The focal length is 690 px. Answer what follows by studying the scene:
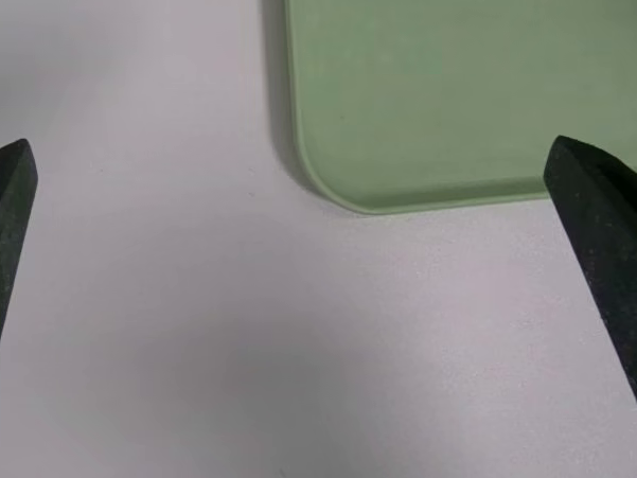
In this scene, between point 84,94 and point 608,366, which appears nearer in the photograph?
point 84,94

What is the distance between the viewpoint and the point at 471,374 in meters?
0.321

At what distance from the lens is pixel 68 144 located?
254 millimetres

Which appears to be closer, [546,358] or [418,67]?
[418,67]

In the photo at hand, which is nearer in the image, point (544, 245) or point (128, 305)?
point (128, 305)

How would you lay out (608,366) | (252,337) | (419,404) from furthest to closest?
(608,366) → (419,404) → (252,337)

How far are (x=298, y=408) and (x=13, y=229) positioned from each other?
210 millimetres

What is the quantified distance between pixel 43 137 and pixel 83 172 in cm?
2.0

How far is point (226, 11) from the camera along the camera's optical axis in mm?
264

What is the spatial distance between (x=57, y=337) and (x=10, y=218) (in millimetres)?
173

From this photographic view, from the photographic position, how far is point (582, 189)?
0.117 meters

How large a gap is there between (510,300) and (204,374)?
5.52 inches

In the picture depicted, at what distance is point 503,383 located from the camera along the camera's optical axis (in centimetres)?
32.7

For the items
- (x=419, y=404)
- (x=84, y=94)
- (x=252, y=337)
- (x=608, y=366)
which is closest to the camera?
(x=84, y=94)

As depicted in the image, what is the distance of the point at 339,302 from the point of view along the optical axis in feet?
0.976

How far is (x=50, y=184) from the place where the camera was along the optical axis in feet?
0.834

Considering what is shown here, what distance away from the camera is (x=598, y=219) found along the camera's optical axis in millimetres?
112

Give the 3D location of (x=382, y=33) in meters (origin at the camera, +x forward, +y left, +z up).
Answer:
(0.283, -0.026, 0.086)

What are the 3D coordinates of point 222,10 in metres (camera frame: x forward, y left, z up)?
(0.263, 0.038, 0.091)

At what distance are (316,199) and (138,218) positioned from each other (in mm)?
74

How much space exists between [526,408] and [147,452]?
17.1 cm

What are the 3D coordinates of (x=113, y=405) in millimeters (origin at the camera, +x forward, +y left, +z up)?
(275, 83, -67)

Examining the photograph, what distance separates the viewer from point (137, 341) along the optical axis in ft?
0.899
